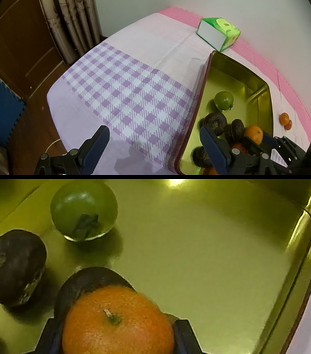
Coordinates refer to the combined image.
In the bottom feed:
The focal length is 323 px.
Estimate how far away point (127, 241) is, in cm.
18.5
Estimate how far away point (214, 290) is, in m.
0.16
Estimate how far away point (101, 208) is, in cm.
16.7
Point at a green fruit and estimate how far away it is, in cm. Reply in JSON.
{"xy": [84, 209], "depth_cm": 16.5}
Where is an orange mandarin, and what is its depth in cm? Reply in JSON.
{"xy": [118, 347], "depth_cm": 9.6}
